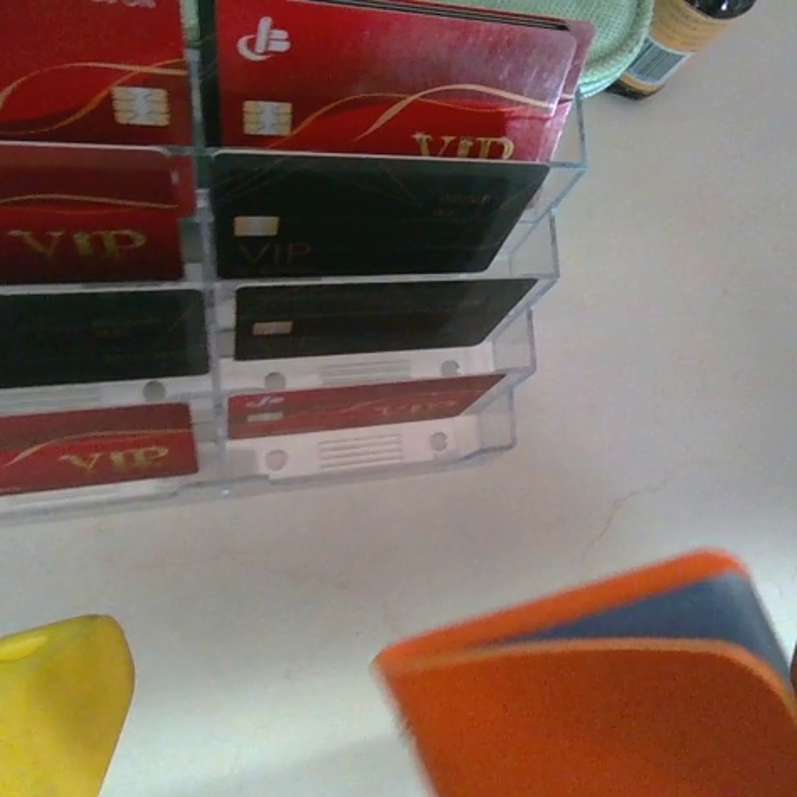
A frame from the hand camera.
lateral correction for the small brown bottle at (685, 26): right
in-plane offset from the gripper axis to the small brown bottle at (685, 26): 3.5 inches to the right, then 3.7 inches up
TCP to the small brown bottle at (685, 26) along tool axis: 8.7 inches
